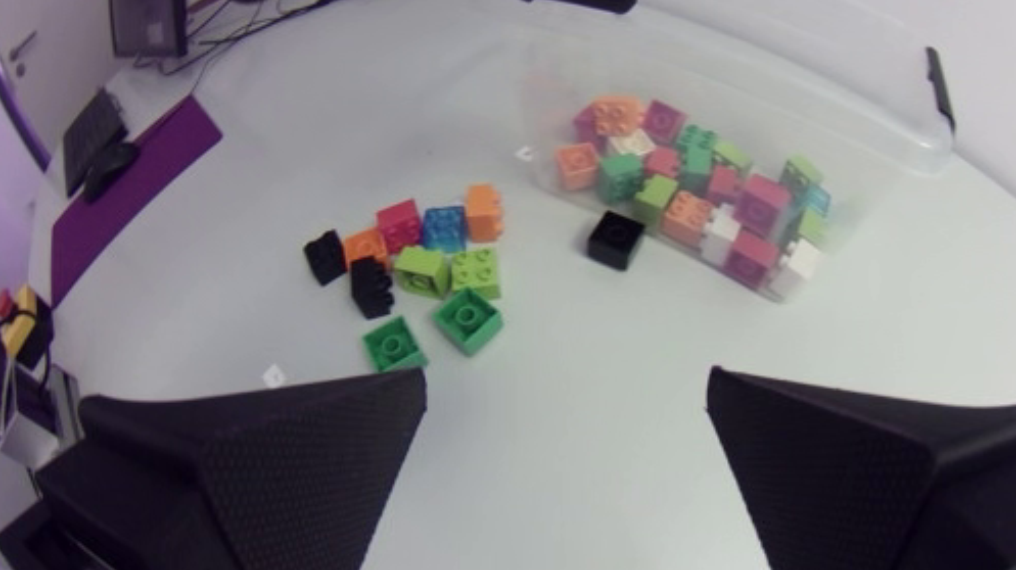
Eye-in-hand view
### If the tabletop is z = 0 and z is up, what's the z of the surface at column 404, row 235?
1.8cm.

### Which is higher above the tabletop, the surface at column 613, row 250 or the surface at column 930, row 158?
The surface at column 930, row 158.

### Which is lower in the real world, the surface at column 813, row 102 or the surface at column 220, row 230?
The surface at column 220, row 230.

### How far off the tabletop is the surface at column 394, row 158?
0.0cm.

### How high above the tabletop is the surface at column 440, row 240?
1.6cm.

